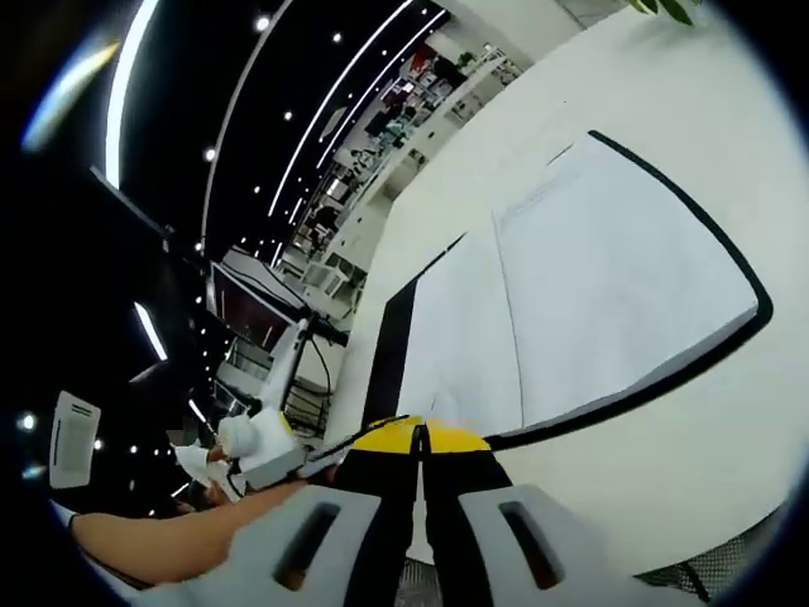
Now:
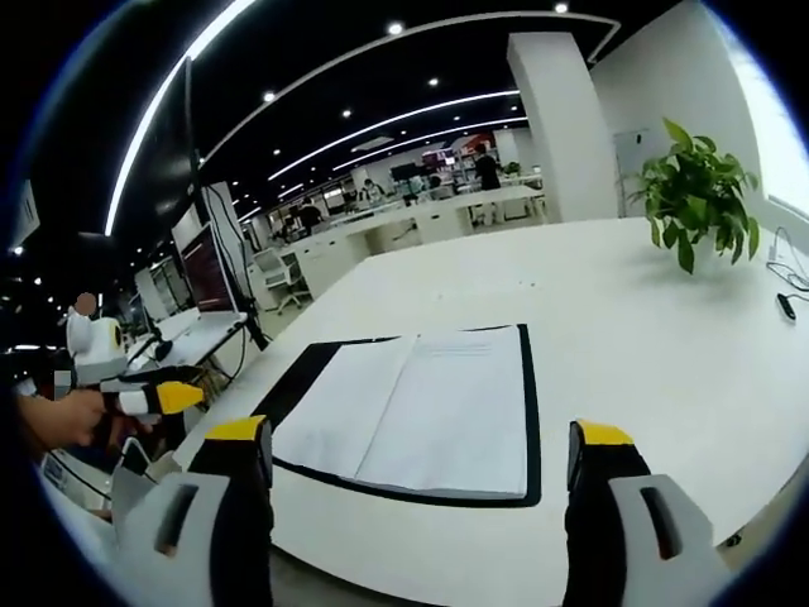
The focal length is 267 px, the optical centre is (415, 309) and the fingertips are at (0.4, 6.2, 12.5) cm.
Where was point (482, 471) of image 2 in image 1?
[696, 307]
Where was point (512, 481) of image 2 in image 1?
[735, 298]
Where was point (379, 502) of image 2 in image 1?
[581, 436]
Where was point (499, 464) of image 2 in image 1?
[708, 283]
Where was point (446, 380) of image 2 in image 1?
[559, 223]
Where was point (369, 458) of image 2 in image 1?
[528, 386]
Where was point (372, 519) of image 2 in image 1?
[576, 464]
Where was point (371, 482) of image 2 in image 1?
[556, 416]
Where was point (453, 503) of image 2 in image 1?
[681, 379]
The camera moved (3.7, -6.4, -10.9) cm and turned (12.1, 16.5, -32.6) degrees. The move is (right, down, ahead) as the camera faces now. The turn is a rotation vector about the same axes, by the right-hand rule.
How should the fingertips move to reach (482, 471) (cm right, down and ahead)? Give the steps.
Match in image 1: (696, 307)
Lens distortion: too large to triangulate
Depth by eye: about 22.7 cm
Right of the camera: about 6.7 cm
Down from the camera: about 16.2 cm
From the fingertips = (right, down, depth) - fingertips = (6.7, 16.2, 22.7) - (0.4, 6.2, 12.5) = (6.3, 10.0, 10.2) cm
Is that point where the fingertips would close? no
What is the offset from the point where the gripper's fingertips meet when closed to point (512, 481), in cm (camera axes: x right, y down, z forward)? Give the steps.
Match in image 1: (735, 298)
Lens distortion: too large to triangulate
Depth by eye: about 20.7 cm
Right of the camera: about 9.4 cm
Down from the camera: about 16.6 cm
From the fingertips = (right, down, depth) - fingertips = (9.4, 16.6, 20.7) - (0.4, 6.2, 12.5) = (9.0, 10.4, 8.2) cm
Is that point where the fingertips would close? no
